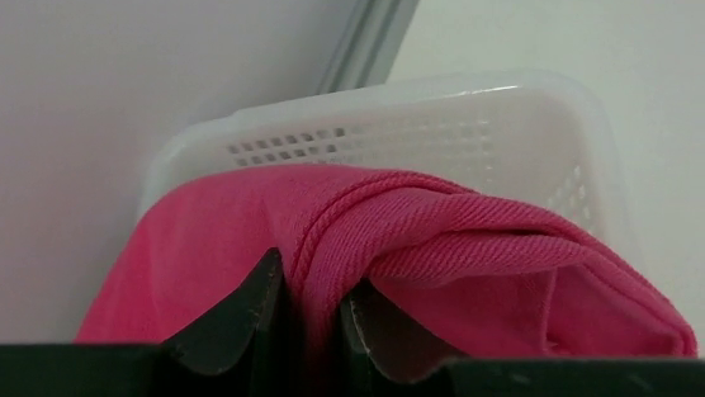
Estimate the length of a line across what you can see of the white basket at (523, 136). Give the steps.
Physical span ≈ 24.0 cm
Edge pixels: (190, 127), (619, 171)
Span in pixels = √((619 − 190)² + (171 − 127)²) = 431 px
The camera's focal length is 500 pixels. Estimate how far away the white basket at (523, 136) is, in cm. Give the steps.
Depth = focal length × physical span / span in pixels = 500 × 24.0 / 431 = 27.8 cm
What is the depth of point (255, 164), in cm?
33.2
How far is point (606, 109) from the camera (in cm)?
33.0
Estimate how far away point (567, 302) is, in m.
0.150
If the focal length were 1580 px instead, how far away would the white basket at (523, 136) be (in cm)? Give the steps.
Depth = focal length × physical span / span in pixels = 1580 × 24.0 / 431 = 88.0 cm
